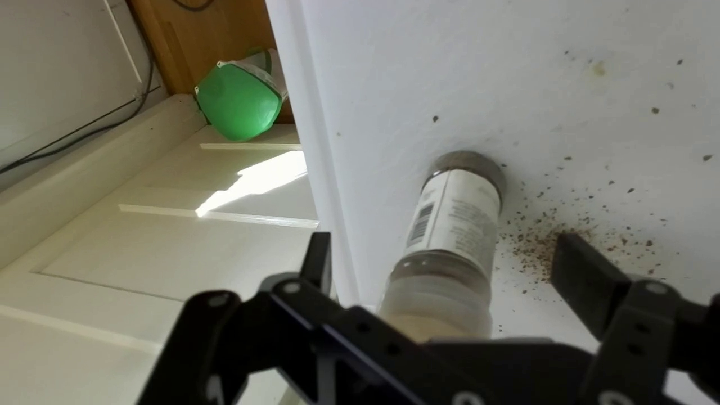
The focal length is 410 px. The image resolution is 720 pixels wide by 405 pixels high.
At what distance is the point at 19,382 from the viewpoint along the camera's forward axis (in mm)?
738

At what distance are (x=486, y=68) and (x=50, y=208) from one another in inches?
52.46

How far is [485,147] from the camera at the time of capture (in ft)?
0.717

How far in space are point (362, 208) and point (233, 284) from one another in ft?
2.084

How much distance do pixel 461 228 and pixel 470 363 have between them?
91mm

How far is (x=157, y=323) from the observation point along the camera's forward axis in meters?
0.780

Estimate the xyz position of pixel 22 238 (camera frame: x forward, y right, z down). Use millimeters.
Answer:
(1081, -891, 91)

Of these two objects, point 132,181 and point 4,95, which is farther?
point 132,181

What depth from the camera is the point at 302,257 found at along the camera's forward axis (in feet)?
2.841

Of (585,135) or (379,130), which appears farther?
(379,130)

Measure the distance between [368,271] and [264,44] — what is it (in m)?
1.249

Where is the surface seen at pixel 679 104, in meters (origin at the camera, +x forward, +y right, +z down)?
(0.177, 0.136, -0.043)

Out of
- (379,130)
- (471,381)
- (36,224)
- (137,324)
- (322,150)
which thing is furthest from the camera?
(36,224)

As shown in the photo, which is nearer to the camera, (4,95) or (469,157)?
(469,157)

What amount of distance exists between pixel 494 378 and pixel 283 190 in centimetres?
106.6

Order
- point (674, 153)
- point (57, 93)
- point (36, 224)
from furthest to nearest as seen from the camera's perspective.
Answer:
point (57, 93) > point (36, 224) > point (674, 153)

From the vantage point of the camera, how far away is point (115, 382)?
0.700 m

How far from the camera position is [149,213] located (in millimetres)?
1145

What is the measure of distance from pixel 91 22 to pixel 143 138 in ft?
1.298

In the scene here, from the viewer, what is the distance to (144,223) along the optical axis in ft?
3.621

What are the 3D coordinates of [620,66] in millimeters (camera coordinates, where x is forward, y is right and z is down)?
(176, 110, -59)

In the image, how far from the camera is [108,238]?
3.521 ft

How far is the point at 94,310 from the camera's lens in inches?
33.25
